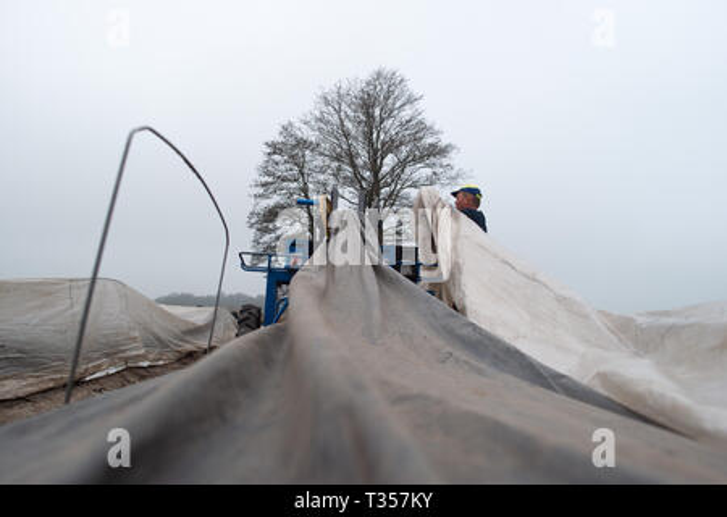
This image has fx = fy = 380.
What's the depth to the curved metal rod? Reply in plain English. From where the picture was taken, the curved metal rod is about 127 cm away.
I want to know how far the harvest worker is from the camera. Reply in plain English. The harvest worker has a depth from the camera of 351 cm.
Camera-to-spot at (501, 443) range? Reply in plain English. From the lens, the spot at (501, 443) is about 102 cm away.
Quick one: depth of the spot at (57, 333)? Reply in plain English. The spot at (57, 333) sits 285 cm from the camera.
From where the camera is, is the spot at (176, 440) the more distant one compared to the spot at (466, 197)? No
What's the distance between the spot at (57, 333) and the curved metal rod located at (104, 243)? Reply in plain English. distance from the spot at (57, 333) to the curved metal rod located at (104, 243) is roughly 222 cm
